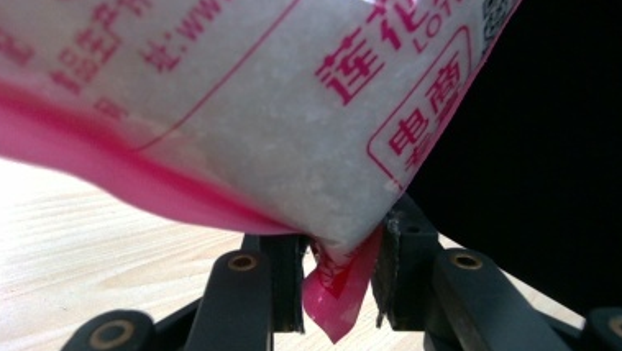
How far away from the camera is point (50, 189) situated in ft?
0.785

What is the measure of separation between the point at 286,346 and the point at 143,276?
8.6 centimetres

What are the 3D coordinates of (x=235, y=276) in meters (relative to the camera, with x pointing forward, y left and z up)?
(0.065, 0.014, -0.019)

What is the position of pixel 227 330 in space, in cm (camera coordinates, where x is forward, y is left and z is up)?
(5.4, 1.3, -2.4)

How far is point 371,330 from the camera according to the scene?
196 mm

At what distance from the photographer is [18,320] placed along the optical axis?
0.151m

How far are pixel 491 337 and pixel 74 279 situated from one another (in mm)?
197

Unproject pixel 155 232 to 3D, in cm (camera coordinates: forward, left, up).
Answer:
(22.6, 10.1, -3.7)

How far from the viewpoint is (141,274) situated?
19.2 centimetres

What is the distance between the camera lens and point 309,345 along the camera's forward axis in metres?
0.178

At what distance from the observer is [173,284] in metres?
0.191

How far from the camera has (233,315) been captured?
5.7cm

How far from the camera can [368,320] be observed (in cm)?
20.2

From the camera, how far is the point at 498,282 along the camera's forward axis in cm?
6.5

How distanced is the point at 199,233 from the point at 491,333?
0.690 ft
